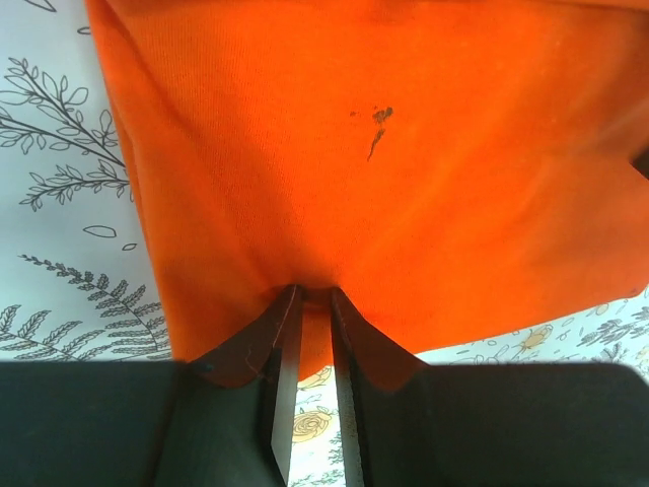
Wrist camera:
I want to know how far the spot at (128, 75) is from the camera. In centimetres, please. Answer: Close to 9.2 cm.
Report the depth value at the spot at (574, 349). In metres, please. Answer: That's 0.256 m.
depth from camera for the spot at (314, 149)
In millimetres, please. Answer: Depth: 114 mm.
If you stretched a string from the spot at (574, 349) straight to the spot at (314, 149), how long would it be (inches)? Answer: Roughly 9.4 in in a straight line.
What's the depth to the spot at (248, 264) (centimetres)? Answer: The spot at (248, 264) sits about 12.7 cm away.
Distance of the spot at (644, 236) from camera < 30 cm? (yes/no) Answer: yes
